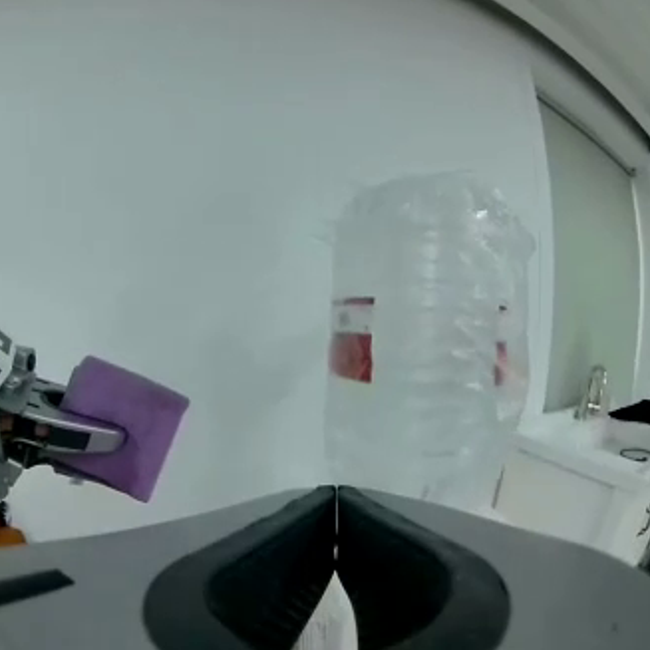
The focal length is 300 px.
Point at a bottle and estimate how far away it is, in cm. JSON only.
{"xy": [430, 348], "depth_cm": 31.0}
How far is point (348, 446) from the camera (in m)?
0.351
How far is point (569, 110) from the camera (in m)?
1.285
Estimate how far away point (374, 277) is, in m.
0.334
